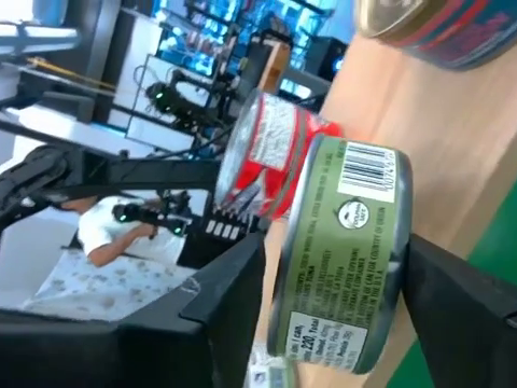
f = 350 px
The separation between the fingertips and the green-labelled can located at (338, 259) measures 0.012 m.
